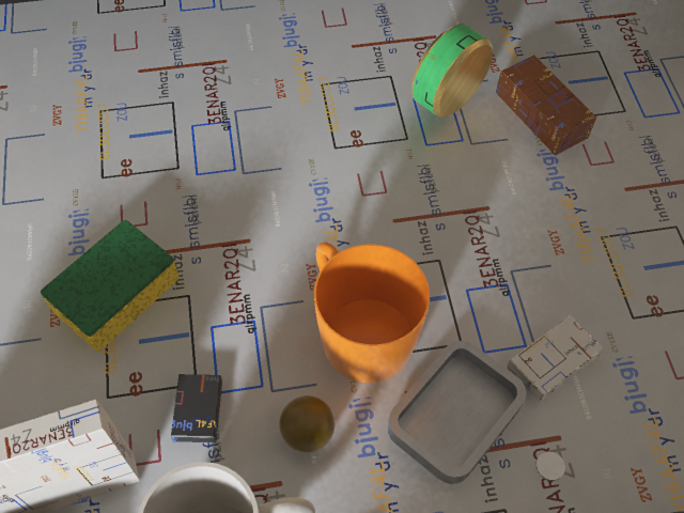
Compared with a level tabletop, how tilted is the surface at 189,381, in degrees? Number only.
1

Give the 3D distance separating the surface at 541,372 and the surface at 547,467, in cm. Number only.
7

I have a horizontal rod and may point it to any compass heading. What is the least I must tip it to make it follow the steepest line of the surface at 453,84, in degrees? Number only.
90

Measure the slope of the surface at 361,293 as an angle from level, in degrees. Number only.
84

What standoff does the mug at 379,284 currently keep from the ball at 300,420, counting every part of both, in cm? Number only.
3

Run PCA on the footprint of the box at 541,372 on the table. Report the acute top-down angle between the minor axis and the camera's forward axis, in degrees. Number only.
37

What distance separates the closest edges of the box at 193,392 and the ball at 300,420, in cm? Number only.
5

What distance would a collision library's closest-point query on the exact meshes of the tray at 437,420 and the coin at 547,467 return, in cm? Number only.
3

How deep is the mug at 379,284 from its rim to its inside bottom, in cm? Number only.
8

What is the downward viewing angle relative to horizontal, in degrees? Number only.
59

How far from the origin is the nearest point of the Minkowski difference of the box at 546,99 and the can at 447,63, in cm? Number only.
1

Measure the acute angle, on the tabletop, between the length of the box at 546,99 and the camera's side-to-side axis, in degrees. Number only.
58

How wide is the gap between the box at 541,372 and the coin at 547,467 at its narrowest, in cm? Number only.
4

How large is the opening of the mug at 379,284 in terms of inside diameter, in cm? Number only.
8

